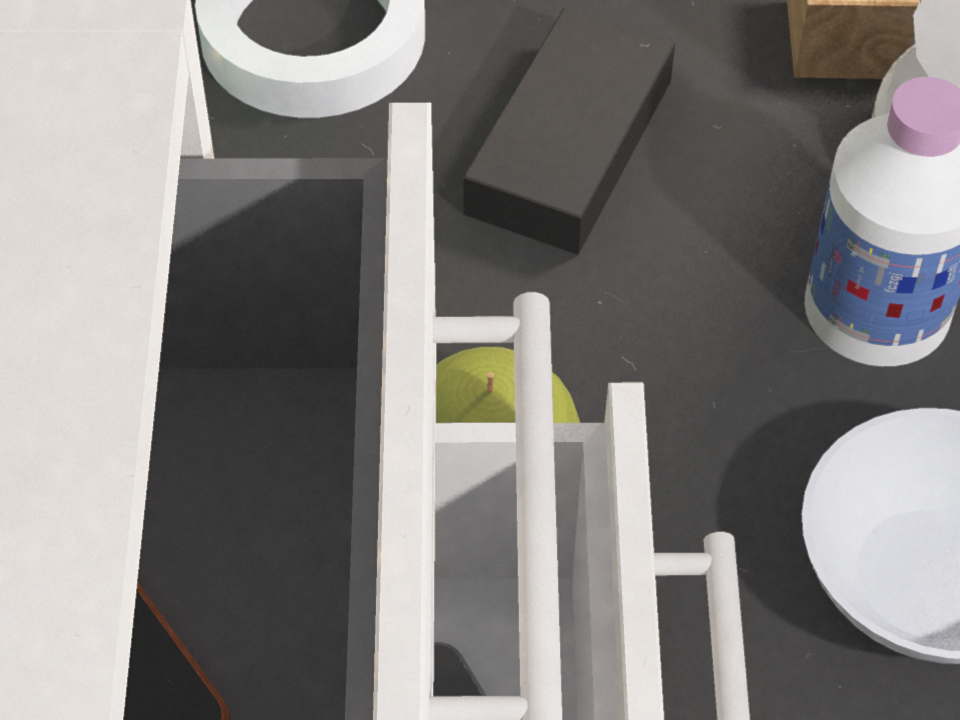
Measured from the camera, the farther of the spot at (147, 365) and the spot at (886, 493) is the spot at (886, 493).
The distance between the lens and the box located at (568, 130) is ninety-four centimetres.
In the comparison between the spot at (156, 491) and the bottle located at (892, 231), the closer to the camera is the spot at (156, 491).
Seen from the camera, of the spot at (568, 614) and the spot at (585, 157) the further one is the spot at (585, 157).
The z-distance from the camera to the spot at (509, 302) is ninety-two centimetres.
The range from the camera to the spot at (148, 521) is sixty-six centimetres.
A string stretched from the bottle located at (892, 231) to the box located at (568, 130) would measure seventeen centimetres.
